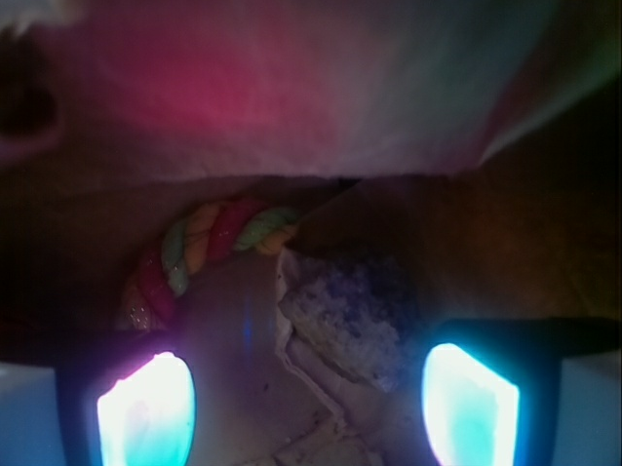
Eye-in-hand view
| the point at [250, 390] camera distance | 11.3 centimeters |
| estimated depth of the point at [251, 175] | 11.0 centimeters |
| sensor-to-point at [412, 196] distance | 11.5 centimeters |
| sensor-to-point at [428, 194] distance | 11.4 centimeters |
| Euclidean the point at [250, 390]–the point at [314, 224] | 6.4 centimeters |
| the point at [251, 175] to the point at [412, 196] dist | 5.7 centimeters |
